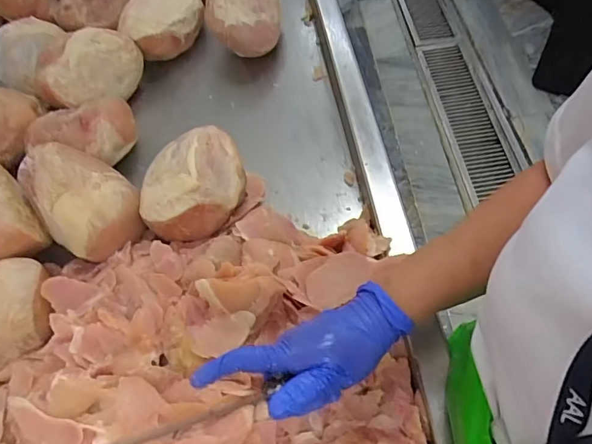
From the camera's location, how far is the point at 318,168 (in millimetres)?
678

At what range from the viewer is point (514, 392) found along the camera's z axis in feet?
0.919

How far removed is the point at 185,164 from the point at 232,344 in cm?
21.3

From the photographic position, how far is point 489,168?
5.230 feet

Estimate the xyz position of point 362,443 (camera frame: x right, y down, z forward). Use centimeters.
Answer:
(6.1, 20.1, 44.5)

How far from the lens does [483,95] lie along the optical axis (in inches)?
69.18

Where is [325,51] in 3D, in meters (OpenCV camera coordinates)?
(0.048, -0.273, 0.756)

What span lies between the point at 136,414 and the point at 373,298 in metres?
0.239

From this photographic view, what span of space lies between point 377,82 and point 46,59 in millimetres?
1442

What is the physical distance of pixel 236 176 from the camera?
23.46 inches

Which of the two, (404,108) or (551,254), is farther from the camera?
(404,108)

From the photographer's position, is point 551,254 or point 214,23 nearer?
point 551,254

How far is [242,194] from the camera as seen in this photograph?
60.8 cm

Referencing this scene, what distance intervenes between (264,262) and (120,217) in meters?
0.182

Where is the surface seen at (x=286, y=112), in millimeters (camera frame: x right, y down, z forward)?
(-14, -167, 729)

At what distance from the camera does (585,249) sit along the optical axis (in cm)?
23.0

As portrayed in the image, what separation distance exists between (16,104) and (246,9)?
36.1cm

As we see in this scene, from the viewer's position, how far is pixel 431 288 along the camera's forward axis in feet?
1.285

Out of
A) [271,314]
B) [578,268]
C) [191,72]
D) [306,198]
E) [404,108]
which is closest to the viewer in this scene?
[578,268]

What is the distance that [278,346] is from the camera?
1.260 feet

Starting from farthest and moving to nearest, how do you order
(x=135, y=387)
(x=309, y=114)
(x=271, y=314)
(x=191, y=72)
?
(x=191, y=72), (x=309, y=114), (x=271, y=314), (x=135, y=387)

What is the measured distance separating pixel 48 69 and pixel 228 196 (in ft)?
1.163

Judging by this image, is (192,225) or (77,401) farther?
(192,225)
